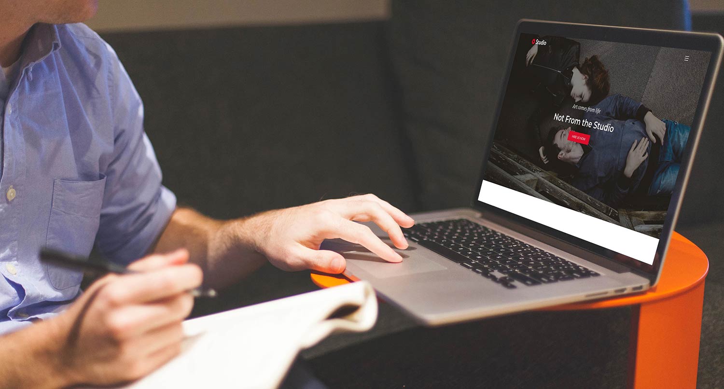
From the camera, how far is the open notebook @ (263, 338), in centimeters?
75.1
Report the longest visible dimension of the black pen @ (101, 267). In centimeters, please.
14.4
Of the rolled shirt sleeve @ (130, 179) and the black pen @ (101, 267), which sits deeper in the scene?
rolled shirt sleeve
